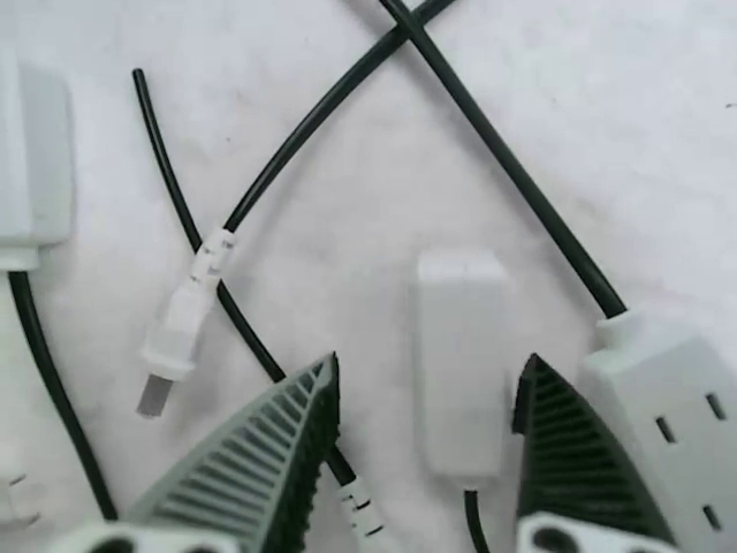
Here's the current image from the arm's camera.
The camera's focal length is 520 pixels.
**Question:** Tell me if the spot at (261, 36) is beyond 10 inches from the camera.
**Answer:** Nope

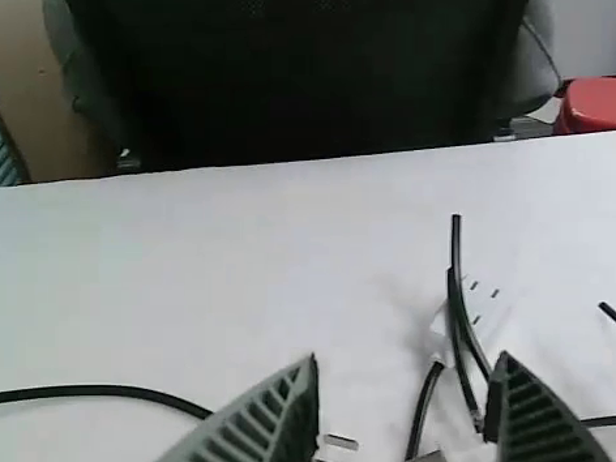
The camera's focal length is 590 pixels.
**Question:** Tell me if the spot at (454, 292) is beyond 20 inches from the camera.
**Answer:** Nope

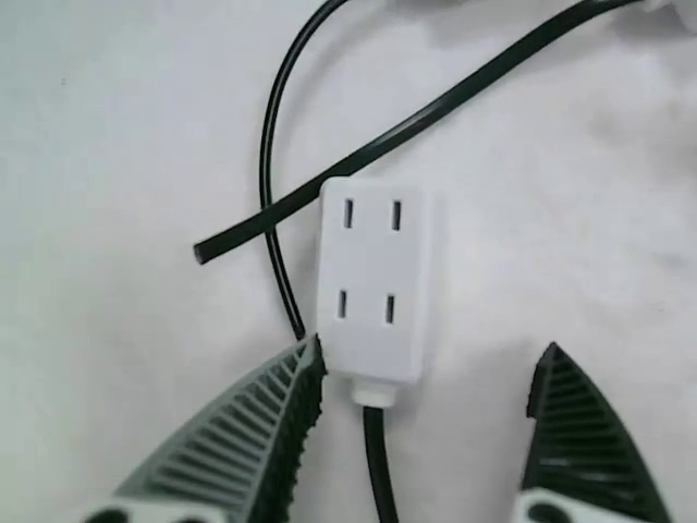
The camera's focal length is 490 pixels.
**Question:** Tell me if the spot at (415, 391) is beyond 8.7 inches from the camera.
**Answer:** Nope

